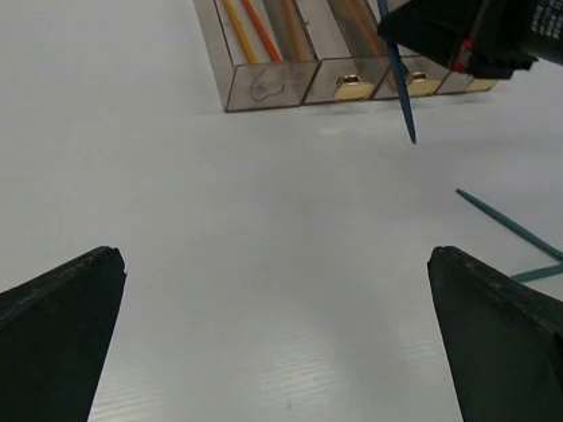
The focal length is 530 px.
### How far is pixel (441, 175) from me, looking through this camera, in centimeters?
51.0 centimeters

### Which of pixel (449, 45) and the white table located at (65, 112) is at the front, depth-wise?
pixel (449, 45)

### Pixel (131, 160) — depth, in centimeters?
43.4 centimeters

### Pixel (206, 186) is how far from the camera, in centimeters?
44.0 centimeters

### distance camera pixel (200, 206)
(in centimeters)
43.1 centimeters

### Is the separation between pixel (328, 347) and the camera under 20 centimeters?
no

